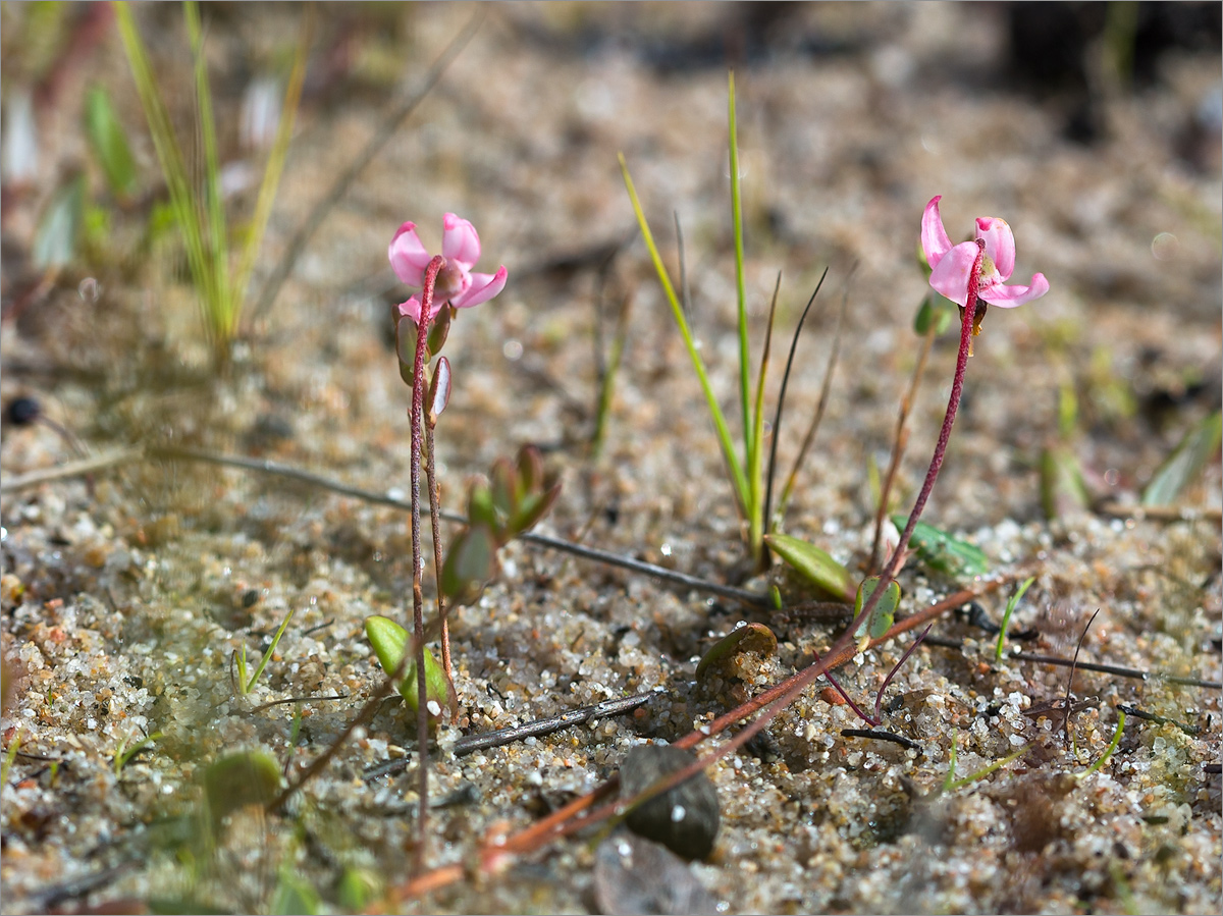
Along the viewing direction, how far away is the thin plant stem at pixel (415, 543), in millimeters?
105 mm
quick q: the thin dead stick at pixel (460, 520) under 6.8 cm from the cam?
no
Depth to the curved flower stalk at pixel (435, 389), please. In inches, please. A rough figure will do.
4 in
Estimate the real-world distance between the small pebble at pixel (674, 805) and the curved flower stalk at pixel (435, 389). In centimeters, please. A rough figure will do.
3 cm
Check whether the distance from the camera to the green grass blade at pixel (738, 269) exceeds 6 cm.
yes
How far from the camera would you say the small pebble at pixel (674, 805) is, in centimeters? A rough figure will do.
10 cm
